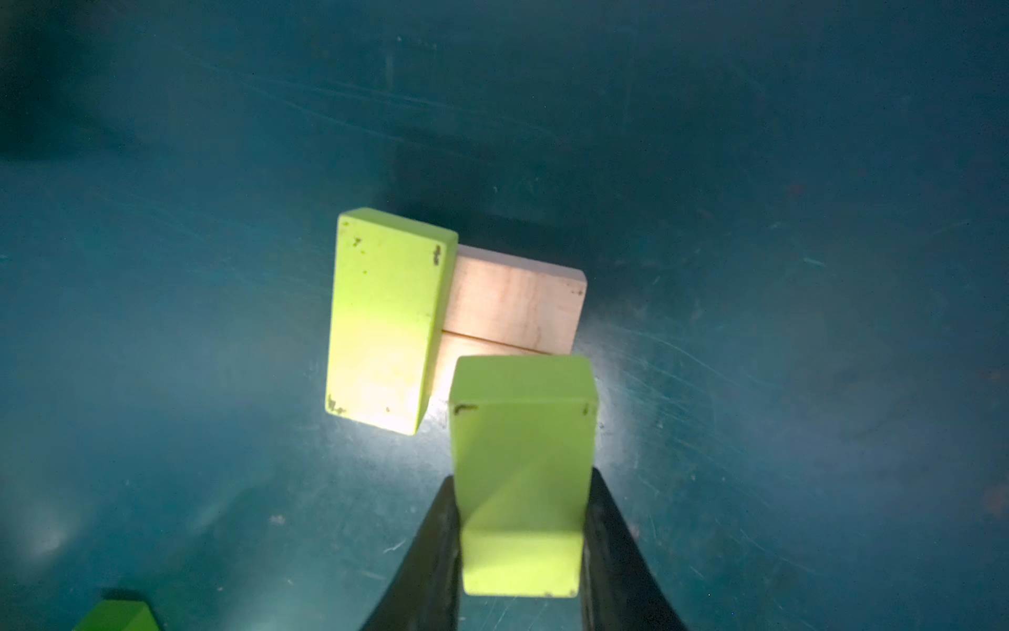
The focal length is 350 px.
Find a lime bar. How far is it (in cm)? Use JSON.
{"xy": [523, 404], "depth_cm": 7.0}
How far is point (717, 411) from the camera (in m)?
0.133
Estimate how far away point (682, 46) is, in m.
0.101
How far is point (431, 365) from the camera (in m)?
0.110
